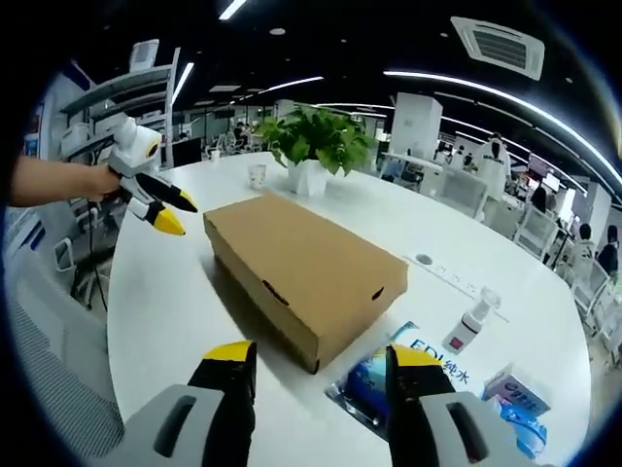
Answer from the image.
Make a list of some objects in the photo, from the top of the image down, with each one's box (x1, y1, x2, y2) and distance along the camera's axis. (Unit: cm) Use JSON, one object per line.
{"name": "green potted plant", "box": [259, 108, 371, 196], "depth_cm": 55.3}
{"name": "white paper cup", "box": [249, 164, 267, 190], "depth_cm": 69.0}
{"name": "white office chair", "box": [434, 165, 487, 219], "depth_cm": 142.2}
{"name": "brown cardboard box", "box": [204, 195, 407, 373], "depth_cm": 19.4}
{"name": "white spray bottle", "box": [442, 287, 501, 354], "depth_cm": 16.6}
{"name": "blue plastic packet", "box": [326, 322, 483, 439], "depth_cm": 16.5}

